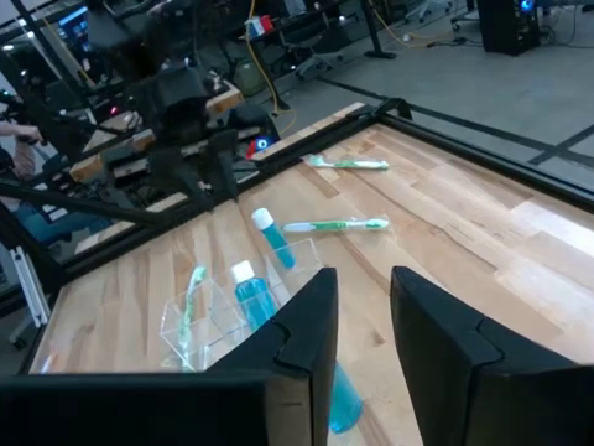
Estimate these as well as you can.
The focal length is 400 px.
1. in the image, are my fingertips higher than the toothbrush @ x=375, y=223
No.
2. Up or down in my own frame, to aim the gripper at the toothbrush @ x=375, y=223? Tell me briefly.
Shift down.
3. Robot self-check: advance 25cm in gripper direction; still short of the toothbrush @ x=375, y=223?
yes
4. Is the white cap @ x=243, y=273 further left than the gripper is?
yes
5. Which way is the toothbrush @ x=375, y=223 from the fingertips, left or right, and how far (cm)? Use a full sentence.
The left/right displacement of the toothbrush @ x=375, y=223 relative to the tool tip is 4.5cm right.
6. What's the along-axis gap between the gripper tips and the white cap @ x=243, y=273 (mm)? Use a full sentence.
Projected onto the approach axis, the distance from the fingertips to the white cap @ x=243, y=273 comes to 296mm.
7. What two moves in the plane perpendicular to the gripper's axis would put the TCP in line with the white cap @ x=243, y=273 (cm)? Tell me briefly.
Move the gripper 11.0cm left and 15.3cm down.
